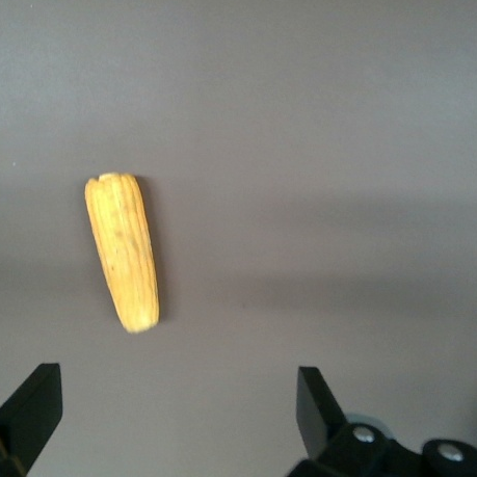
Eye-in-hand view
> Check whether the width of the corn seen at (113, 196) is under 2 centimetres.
No
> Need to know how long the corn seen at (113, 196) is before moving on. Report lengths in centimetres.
It comes to about 15.4 centimetres.
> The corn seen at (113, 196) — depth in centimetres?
35.8 centimetres.
